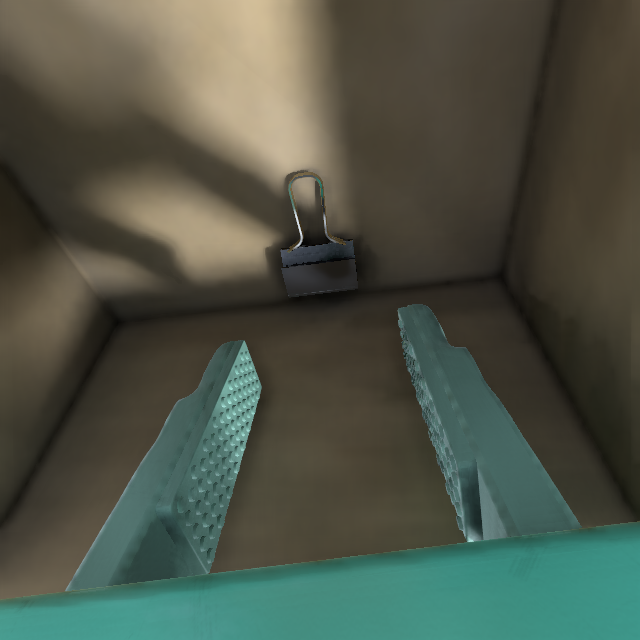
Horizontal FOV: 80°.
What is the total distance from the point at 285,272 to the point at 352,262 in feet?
0.097

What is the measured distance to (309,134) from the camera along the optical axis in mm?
140

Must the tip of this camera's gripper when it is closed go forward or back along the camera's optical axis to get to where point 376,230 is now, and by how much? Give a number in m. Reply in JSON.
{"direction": "forward", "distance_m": 0.022}

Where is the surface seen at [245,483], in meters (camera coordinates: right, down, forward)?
(-0.026, 0.056, 0.130)

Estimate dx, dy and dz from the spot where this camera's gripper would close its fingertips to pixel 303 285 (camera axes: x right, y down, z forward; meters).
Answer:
(-0.010, -0.023, 0.023)

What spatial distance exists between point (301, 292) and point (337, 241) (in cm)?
2.8

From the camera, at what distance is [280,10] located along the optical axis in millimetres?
116

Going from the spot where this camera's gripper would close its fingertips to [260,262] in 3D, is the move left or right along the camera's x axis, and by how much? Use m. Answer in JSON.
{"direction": "left", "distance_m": 0.031}

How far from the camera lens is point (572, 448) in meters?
0.121

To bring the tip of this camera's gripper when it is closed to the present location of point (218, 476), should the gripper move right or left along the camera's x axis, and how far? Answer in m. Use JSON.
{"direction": "left", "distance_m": 0.028}

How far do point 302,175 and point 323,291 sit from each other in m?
0.050

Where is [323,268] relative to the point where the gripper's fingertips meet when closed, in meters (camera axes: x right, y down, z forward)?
(-0.001, -0.029, 0.018)

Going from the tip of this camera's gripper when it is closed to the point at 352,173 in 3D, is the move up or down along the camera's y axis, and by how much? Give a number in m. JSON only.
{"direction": "up", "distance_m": 0.065}

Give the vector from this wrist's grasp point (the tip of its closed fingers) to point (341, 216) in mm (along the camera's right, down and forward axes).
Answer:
(7, -52, 17)

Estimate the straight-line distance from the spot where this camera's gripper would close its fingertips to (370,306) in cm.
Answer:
4.6

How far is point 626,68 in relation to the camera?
0.296 feet

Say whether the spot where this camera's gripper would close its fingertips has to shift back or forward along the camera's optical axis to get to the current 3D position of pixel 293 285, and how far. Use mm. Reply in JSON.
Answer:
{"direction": "forward", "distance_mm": 24}

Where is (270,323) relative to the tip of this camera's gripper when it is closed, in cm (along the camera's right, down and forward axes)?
(-2.7, -0.5, 4.1)

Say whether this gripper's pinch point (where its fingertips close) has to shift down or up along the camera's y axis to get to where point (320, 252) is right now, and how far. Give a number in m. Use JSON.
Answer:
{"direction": "up", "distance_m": 0.037}

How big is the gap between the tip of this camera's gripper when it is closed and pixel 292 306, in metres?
0.053
